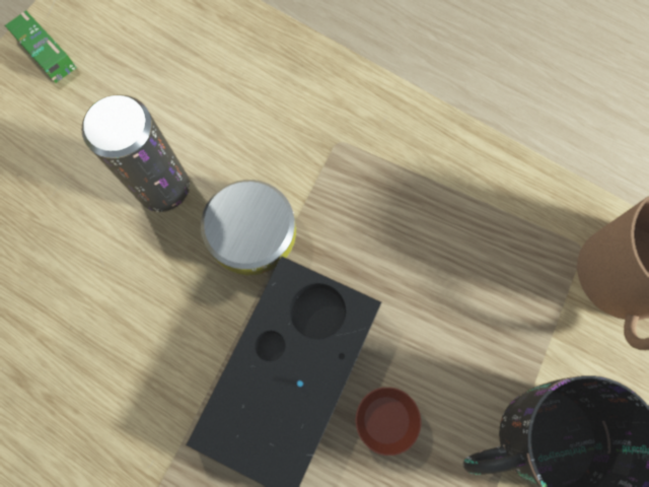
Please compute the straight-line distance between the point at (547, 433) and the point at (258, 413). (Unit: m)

Around 0.249 m.

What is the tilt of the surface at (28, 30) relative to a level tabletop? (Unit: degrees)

Around 0 degrees.

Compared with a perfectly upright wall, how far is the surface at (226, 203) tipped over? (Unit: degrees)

Around 90 degrees.

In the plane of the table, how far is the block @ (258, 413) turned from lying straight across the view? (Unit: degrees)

Around 65 degrees.

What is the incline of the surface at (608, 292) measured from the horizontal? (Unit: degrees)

Around 88 degrees.

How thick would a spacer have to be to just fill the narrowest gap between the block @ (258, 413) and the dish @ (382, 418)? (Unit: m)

Around 0.018 m.

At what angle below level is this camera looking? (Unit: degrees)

Around 74 degrees.

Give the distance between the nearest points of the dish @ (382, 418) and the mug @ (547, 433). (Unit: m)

Around 0.041 m.

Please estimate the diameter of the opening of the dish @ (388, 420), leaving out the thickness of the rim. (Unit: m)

Around 0.053 m.

